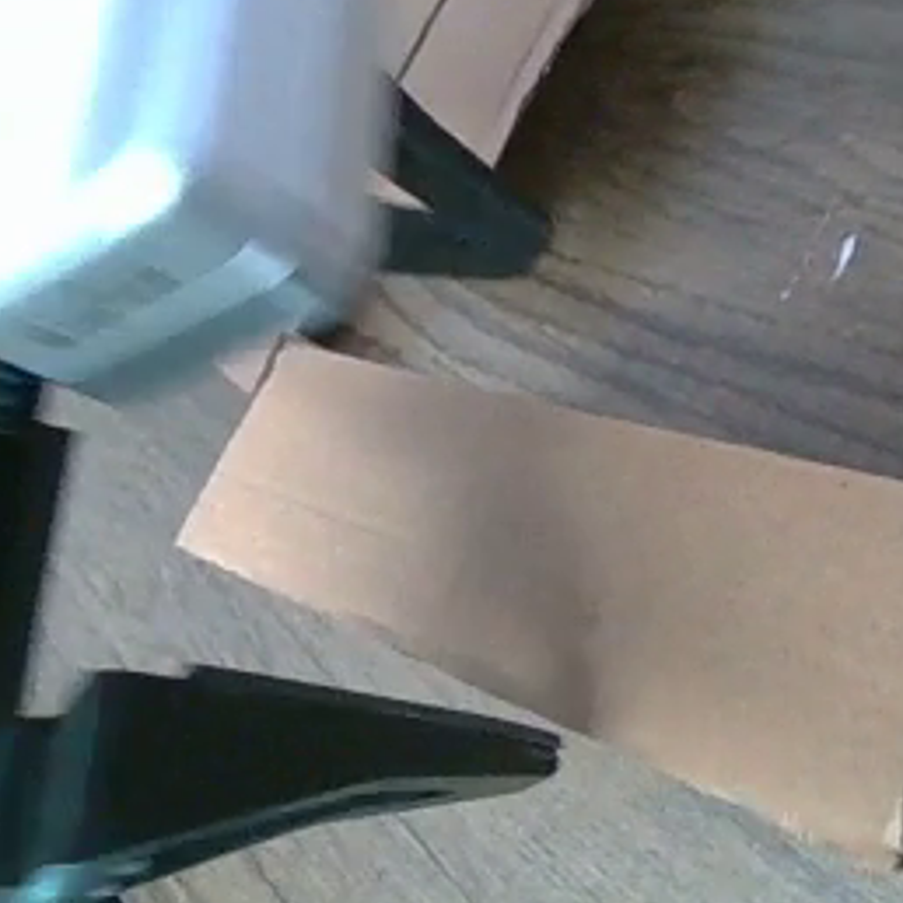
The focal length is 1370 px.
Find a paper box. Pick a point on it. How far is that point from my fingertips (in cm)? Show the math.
Where the fingertips would meet: pixel (561, 829), depth: about 9.5 cm
Paper box: pixel (652, 593), depth: about 21.3 cm
Forward = object depth - fingertip depth = 21.3 - 9.5 = 11.8 cm
Right of the fingertips: about 1.6 cm
Down from the fingertips: about 0.6 cm
Total distance = sqrt(forward^2 + right^2 + down^2) = sqrt(11.8^2 + 1.6^2 + 0.6^2) = 11.9 cm
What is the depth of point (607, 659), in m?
0.21
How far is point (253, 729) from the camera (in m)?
0.17
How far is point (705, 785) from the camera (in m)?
0.19
